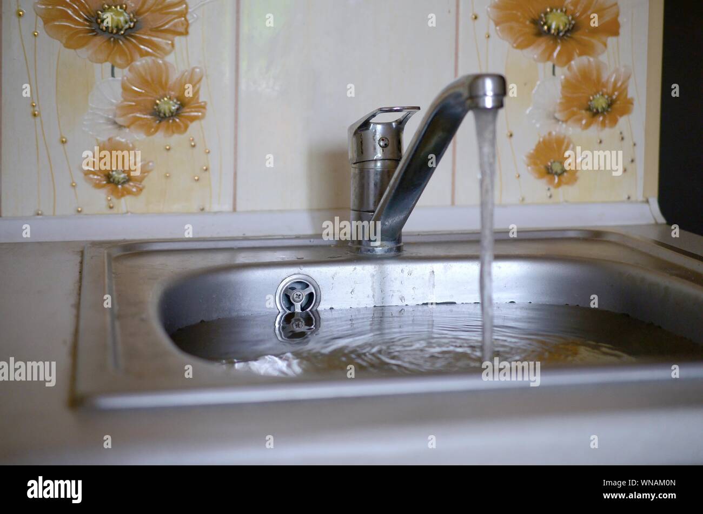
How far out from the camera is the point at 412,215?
3.65 feet

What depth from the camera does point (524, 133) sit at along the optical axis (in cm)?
113

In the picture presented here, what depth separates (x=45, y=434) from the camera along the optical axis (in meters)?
0.40

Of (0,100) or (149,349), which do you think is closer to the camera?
(149,349)

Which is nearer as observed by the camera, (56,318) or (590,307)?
(56,318)

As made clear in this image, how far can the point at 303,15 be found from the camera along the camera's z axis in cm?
105

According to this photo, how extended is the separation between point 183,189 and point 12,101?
0.26 m

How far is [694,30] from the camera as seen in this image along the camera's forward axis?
45.1 inches

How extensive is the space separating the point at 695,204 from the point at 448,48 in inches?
19.6

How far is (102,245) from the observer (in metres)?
0.96

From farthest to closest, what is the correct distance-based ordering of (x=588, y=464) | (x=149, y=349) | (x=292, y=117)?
(x=292, y=117)
(x=149, y=349)
(x=588, y=464)

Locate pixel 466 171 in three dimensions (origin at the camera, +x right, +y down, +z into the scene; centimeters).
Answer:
(18, -14, 112)

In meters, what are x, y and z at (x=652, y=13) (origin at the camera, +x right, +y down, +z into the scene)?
(0.49, -0.40, 1.14)

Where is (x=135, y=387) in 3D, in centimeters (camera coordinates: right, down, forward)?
(-14, 8, 44)

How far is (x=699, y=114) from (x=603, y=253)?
40cm

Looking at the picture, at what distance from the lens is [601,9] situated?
1127mm

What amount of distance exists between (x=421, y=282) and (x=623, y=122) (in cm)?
50

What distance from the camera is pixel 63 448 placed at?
38 cm

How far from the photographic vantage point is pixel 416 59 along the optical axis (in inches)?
42.9

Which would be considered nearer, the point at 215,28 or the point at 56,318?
the point at 56,318

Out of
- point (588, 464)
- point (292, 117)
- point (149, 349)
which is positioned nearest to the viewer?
point (588, 464)

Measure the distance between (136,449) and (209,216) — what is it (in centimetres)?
69

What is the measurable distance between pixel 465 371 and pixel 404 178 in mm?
336
